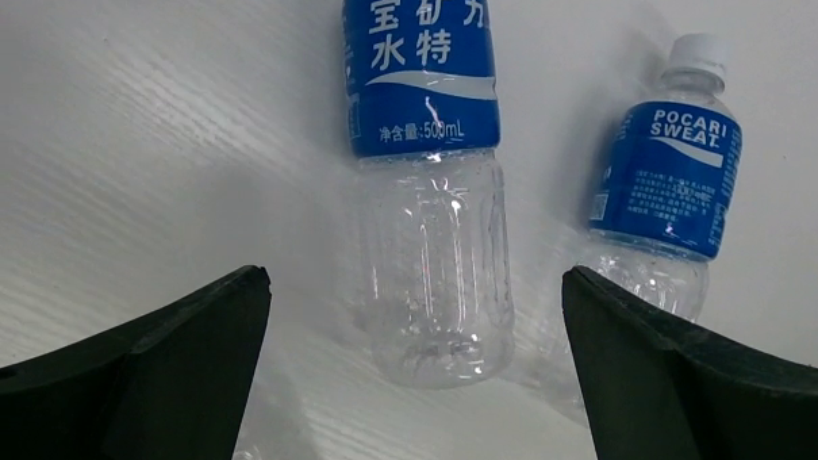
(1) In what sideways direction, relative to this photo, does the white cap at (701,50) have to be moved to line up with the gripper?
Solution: Left.
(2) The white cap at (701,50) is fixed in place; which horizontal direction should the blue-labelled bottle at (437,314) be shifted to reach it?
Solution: Right.
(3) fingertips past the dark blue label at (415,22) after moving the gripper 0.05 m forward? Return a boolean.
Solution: False
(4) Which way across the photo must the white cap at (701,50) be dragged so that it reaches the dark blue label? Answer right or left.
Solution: Left.
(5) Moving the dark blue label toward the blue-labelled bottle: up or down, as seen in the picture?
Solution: Down.
